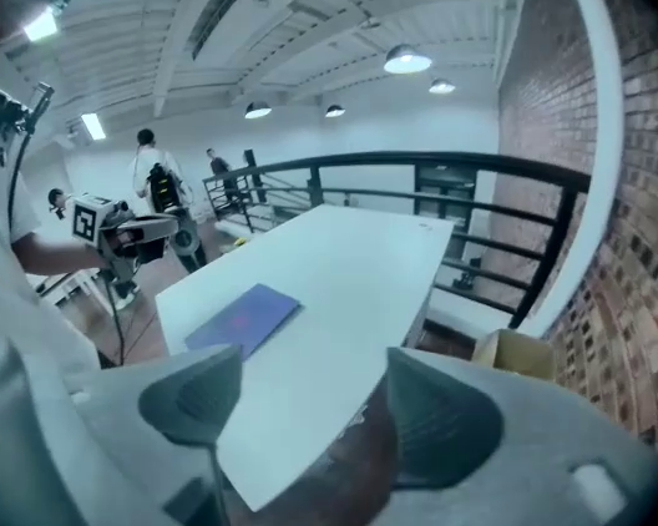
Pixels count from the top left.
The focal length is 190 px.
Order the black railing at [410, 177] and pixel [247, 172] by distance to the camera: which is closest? Pixel [247, 172].
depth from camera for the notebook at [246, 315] 35 cm.
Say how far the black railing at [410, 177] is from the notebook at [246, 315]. 636 cm.
